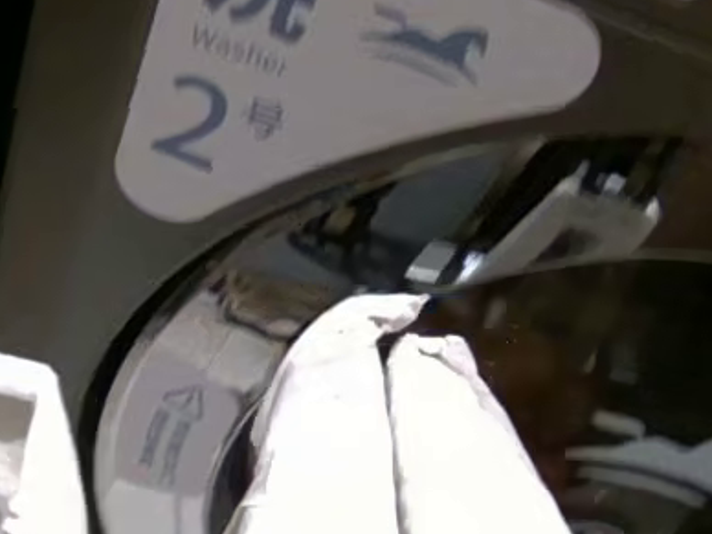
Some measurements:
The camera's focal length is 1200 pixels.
How far do you reckon the spot at pixel (173,208) is from the spot at pixel (322,202) (millimeters)? Just the number.
62
How far do you reckon the spot at pixel (74,24) is from the spot at pixel (511,254) (millimeters)? Just the number.
197
How far do you reckon the spot at pixel (411,149) is from the spot at pixel (213,101) (millimeters)? Just the number.
77
I want to know how far the spot at pixel (511,254) is from the camera. (Unit: millimeters) Just the number.
512
What's the range from the camera to the spot at pixel (74,24) (millimeters)? Just the number.
444
